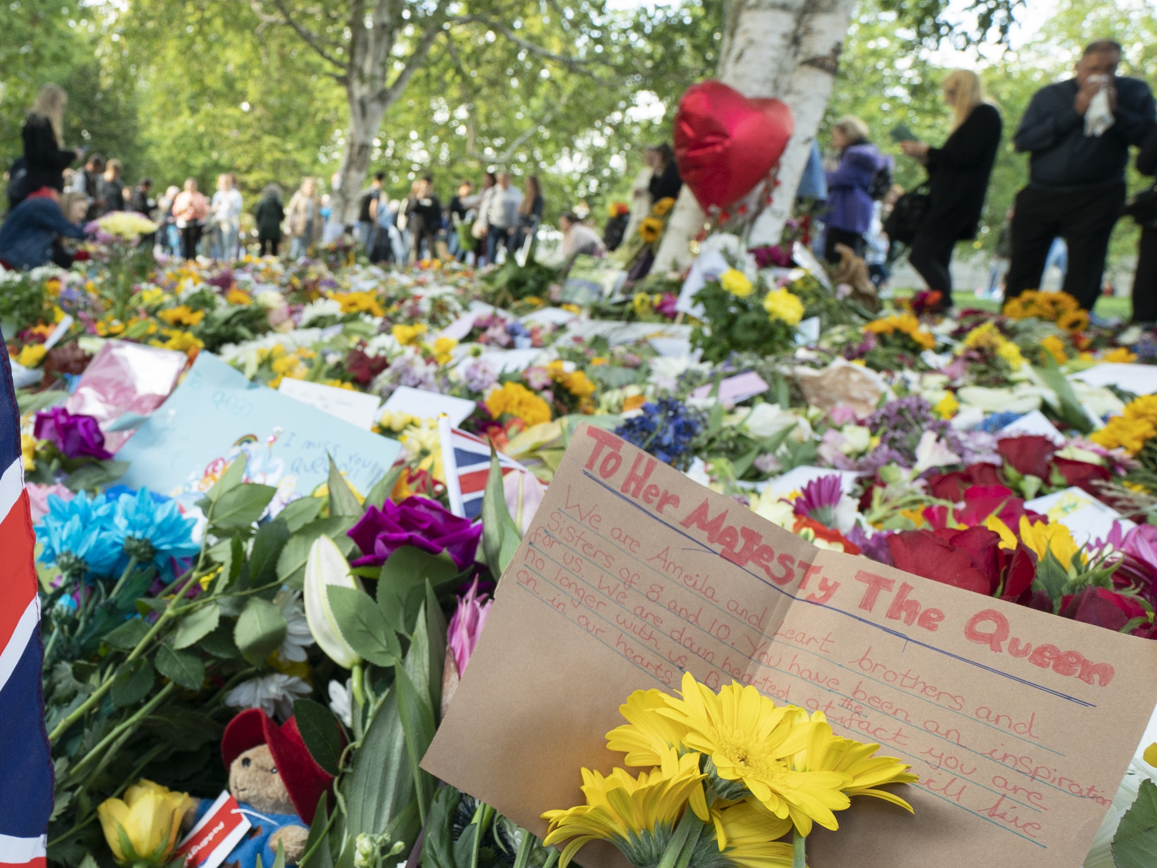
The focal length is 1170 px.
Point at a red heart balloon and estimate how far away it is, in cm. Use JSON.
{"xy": [727, 142], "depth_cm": 364.4}
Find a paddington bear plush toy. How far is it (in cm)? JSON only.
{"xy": [267, 839], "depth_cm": 95.0}
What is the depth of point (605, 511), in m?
0.734
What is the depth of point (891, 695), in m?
0.679
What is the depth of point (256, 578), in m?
1.075
